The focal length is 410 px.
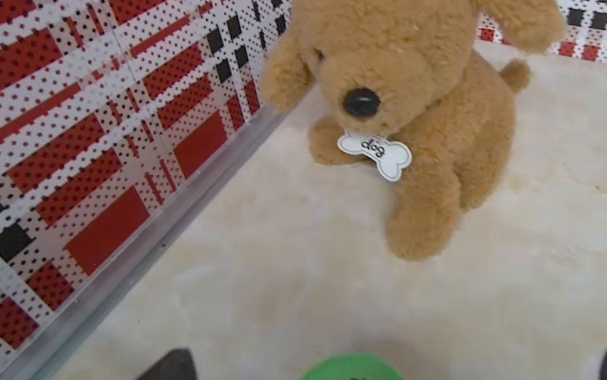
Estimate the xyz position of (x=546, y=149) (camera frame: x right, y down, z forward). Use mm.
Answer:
(232, -34, 355)

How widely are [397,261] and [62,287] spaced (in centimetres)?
27.1

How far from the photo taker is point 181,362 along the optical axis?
105 millimetres

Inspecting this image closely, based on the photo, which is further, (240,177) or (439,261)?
(240,177)

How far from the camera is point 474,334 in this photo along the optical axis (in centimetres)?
26.6

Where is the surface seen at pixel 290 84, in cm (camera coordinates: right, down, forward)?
(-0.6, -7.1, 29.9)

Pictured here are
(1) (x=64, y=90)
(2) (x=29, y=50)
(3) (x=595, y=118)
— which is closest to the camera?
(2) (x=29, y=50)

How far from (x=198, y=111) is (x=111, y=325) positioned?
0.21 meters

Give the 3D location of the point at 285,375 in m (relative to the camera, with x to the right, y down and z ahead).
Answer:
(-0.006, 0.103, 0.274)

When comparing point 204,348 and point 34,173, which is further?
point 34,173

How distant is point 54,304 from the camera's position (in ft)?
1.29

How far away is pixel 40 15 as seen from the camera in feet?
1.02

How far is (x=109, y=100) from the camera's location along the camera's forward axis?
1.225ft

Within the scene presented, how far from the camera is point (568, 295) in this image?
10.53 inches

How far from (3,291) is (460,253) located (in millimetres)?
328

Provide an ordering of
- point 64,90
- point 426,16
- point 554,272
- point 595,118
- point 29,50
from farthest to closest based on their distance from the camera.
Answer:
1. point 595,118
2. point 64,90
3. point 29,50
4. point 554,272
5. point 426,16

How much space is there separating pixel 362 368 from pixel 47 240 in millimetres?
272

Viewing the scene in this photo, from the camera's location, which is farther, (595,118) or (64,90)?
(595,118)

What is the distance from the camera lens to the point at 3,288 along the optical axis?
14.08 inches

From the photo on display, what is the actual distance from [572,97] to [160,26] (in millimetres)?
418

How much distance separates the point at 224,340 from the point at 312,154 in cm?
16.2

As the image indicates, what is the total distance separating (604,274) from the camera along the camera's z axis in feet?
0.89

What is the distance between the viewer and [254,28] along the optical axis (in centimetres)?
48.6
